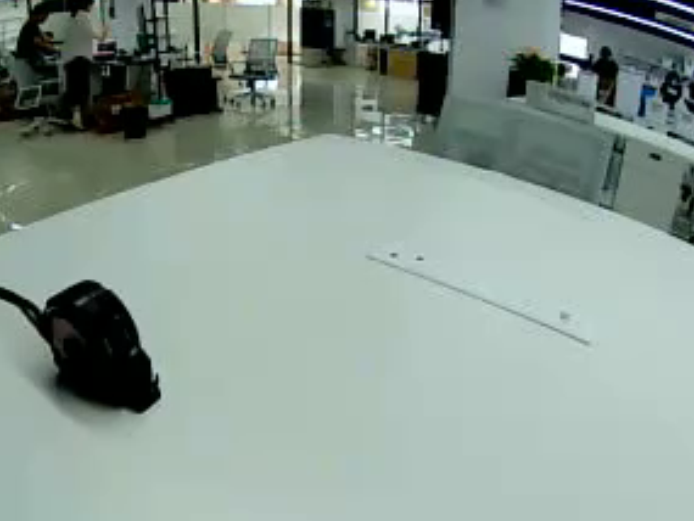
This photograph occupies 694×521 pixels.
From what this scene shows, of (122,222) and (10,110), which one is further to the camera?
(10,110)

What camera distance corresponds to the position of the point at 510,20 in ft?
16.219

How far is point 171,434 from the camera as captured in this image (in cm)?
34.6

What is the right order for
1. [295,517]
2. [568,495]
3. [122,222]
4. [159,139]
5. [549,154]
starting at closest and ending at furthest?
1. [295,517]
2. [568,495]
3. [122,222]
4. [549,154]
5. [159,139]

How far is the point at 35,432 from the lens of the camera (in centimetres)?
32.0

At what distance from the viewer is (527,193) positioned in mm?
1034

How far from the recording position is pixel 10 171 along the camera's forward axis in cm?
330.0

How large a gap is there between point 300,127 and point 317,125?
6.44 inches

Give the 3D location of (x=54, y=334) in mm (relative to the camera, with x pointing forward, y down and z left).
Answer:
(357, 57, 229)

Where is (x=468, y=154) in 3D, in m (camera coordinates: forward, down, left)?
(1.229, -0.258, -0.307)

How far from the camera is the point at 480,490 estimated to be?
1.108 ft

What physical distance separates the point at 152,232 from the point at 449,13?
6127 millimetres

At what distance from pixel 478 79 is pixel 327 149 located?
4.683m

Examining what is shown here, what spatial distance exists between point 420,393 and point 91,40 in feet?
18.461

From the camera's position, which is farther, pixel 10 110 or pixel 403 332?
pixel 10 110

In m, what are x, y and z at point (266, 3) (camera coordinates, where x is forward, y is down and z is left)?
(5.829, -3.217, 0.803)

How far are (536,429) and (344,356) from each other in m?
0.187

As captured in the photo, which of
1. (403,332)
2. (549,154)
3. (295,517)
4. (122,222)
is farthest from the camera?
(549,154)

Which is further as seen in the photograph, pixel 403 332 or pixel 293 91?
pixel 293 91

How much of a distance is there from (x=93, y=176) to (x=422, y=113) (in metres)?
3.690

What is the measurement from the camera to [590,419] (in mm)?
421

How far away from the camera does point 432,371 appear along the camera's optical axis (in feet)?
1.509

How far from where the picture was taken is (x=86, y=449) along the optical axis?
31.7 cm
